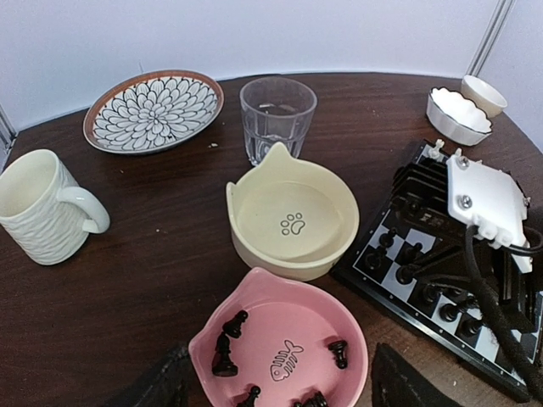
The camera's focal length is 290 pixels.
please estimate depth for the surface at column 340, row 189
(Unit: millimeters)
297 mm.

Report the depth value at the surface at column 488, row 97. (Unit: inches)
19.8 in.

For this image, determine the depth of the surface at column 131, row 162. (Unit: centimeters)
34.0 cm.

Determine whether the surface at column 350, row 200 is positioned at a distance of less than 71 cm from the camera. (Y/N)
Y.

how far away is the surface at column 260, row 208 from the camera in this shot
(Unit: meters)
0.302 m.

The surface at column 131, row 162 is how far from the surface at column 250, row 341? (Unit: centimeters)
27.0 cm.

